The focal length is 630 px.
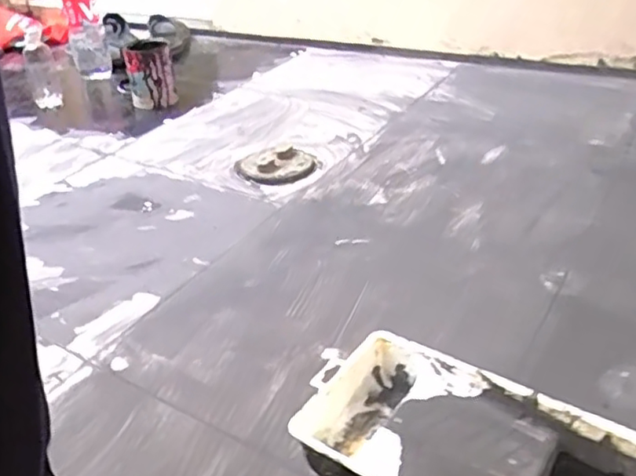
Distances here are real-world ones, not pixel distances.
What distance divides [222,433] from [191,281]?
277 mm

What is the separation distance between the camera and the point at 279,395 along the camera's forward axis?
25.59 inches

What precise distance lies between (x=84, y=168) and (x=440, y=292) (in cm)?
78.7

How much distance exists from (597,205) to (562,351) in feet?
1.195

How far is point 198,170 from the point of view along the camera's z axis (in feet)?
3.801

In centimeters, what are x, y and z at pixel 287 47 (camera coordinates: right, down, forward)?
(-9.3, -57.6, 189.1)

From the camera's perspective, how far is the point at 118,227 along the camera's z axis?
99.3 centimetres

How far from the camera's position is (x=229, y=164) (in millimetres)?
1169

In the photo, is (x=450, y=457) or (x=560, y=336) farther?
(x=560, y=336)

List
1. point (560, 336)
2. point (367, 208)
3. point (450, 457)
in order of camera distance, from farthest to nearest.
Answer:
1. point (367, 208)
2. point (560, 336)
3. point (450, 457)

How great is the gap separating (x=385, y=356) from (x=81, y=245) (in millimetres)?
530

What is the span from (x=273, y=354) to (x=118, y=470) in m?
0.212

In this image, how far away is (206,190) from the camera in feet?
3.556

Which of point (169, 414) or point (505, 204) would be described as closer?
point (169, 414)

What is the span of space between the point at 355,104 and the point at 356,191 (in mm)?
436

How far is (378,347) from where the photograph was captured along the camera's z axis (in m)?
0.648

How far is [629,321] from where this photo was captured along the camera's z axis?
767 mm

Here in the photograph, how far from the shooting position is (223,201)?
104.5 cm

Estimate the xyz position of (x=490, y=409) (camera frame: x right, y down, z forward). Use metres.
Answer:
(0.157, 0.157, 0.591)

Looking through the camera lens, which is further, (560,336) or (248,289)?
(248,289)

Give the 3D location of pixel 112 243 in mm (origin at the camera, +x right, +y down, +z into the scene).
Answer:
(-318, 8, 947)

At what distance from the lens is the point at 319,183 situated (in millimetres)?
1089

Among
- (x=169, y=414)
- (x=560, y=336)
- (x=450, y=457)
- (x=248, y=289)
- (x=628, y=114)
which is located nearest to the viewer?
(x=450, y=457)
